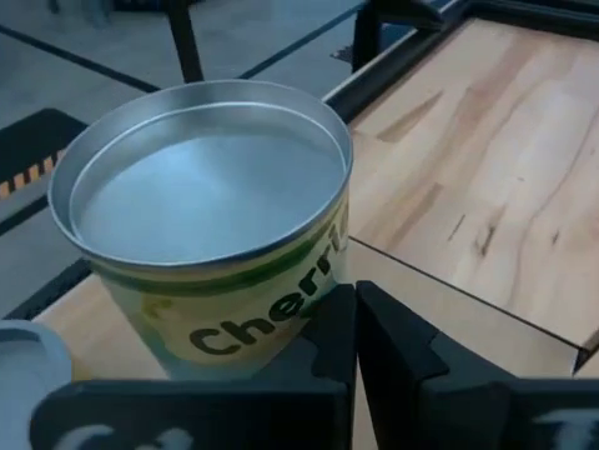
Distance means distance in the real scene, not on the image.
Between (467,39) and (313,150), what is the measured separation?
435 millimetres

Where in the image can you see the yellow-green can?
(285, 318)

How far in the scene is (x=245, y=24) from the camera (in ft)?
8.58

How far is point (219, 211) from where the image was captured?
10.6cm

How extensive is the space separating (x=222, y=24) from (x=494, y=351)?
2881mm

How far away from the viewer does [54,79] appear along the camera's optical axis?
2325 mm

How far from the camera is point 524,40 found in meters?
0.45

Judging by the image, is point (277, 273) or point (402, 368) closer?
point (402, 368)

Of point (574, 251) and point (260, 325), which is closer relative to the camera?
point (260, 325)

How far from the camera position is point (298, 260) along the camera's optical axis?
96mm

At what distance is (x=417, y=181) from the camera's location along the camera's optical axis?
29.6 centimetres

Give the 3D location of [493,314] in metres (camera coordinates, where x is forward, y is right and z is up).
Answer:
(0.169, 0.083, -0.038)

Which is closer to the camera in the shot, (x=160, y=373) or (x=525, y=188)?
(x=160, y=373)

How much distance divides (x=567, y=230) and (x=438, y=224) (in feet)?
0.27

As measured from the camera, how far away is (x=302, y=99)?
12.0cm

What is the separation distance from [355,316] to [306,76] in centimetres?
215.3

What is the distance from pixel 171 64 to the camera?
91.55 inches

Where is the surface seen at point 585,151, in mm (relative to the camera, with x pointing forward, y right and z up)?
(308, 226, 58)
